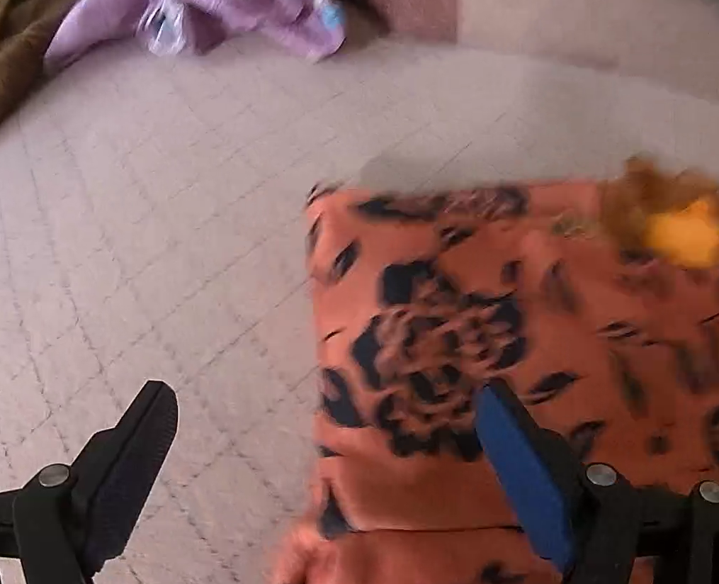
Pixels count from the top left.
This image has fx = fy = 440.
**Locate an orange garment and estimate the distance from the camera (centimeters).**
<573, 349>, 15.8cm

**distance from camera to pixel <265, 511>?**
The depth of pixel <265, 511> is 14.7cm.

**Which is the closer of the two, pixel <265, 357> or pixel <301, 484>?**
In the depth comparison of pixel <265, 357> and pixel <301, 484>, the closer one is pixel <301, 484>.

